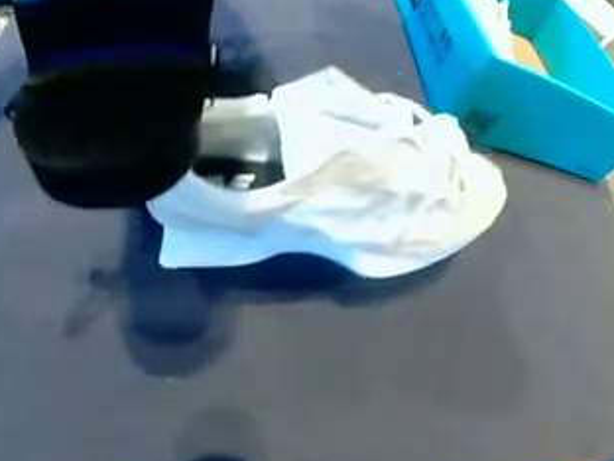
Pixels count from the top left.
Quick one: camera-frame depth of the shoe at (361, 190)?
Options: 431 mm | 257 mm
257 mm
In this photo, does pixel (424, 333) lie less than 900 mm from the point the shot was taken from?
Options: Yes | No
Yes
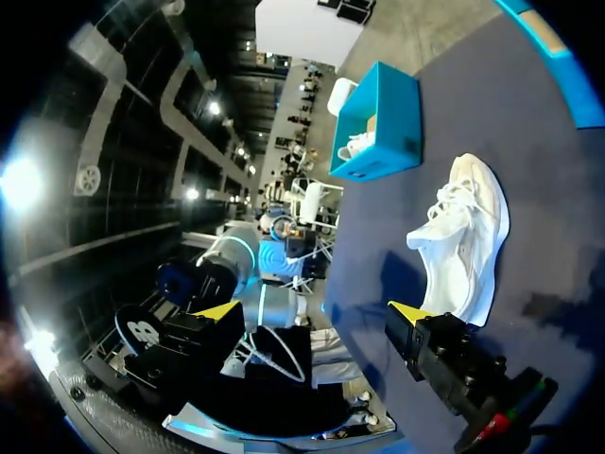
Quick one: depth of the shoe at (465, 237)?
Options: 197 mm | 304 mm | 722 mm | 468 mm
197 mm
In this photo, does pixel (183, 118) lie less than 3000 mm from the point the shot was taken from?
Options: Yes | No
No
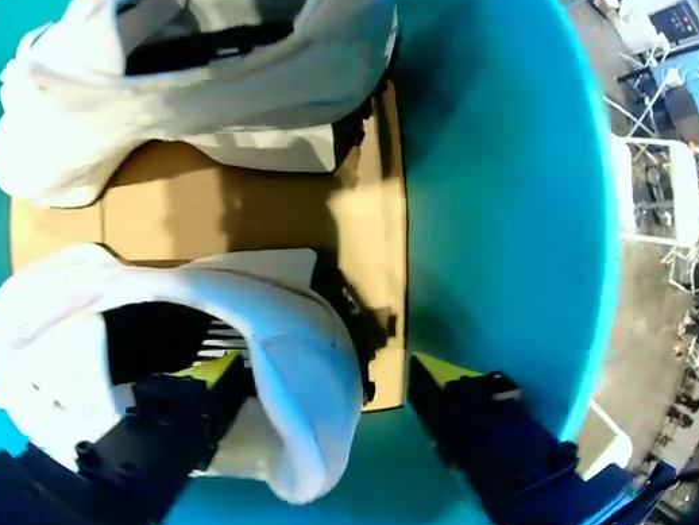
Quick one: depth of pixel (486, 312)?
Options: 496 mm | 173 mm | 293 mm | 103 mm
103 mm
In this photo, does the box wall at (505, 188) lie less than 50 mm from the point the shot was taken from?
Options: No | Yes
No
